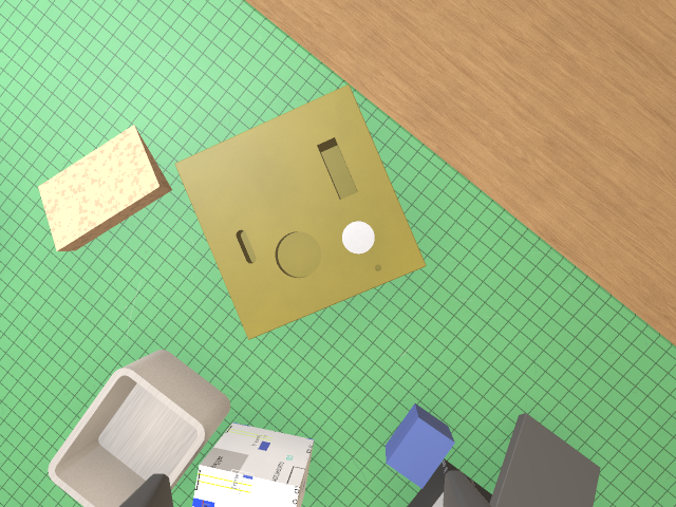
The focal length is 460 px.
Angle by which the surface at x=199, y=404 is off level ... 90 deg
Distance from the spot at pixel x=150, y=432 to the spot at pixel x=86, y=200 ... 17.6 cm
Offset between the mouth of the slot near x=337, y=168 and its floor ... 2.4 cm
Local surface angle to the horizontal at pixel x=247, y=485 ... 0 deg
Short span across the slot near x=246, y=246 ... 0.7 cm
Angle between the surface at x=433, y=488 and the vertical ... 0 deg
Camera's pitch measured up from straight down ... 5 deg
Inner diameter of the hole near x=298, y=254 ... 3.1 cm
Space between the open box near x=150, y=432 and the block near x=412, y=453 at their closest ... 11.6 cm
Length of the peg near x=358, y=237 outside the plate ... 5.6 cm
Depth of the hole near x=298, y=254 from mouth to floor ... 0.8 cm
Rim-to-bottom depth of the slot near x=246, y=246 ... 1.1 cm
